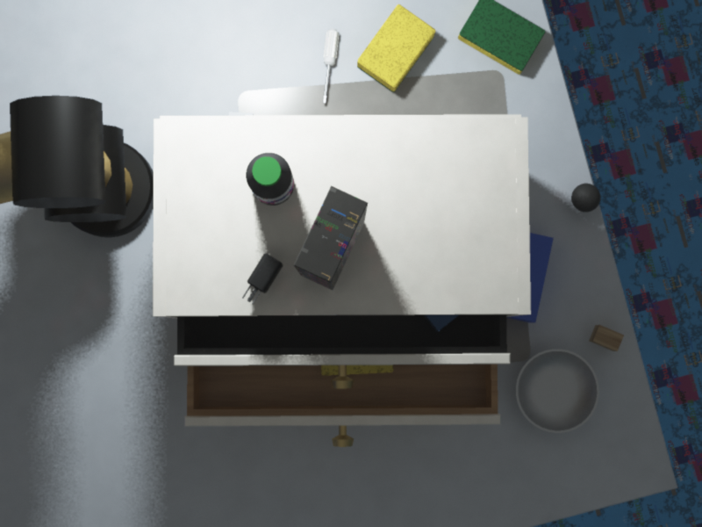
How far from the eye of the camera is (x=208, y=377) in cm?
147.6

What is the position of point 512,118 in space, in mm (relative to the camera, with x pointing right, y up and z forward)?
(187, 168, 1328)

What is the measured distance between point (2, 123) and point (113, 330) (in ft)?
1.081

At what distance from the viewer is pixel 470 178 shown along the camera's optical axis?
1323 millimetres

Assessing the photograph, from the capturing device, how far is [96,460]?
1.572 meters

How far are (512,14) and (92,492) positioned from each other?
87.4cm

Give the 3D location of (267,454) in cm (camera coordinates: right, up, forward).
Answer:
(-11.5, -26.2, 157.4)

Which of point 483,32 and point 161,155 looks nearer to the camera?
point 161,155

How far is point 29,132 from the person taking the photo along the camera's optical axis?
123.4 centimetres

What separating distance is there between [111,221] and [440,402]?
1.661ft

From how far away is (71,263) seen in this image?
158.8 cm

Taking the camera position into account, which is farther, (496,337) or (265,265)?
(496,337)

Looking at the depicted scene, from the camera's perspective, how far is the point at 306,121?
52.22 inches

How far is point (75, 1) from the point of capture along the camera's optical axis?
1611 mm

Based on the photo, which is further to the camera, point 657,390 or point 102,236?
point 657,390

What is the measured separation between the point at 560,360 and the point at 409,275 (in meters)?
0.360

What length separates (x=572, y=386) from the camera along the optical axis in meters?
1.578
